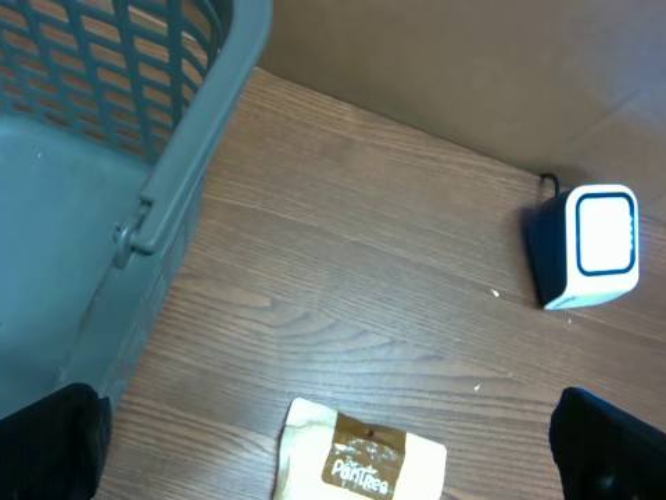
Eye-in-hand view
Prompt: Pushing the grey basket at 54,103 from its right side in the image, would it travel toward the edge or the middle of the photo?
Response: the edge

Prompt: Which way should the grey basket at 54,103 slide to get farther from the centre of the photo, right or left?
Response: left

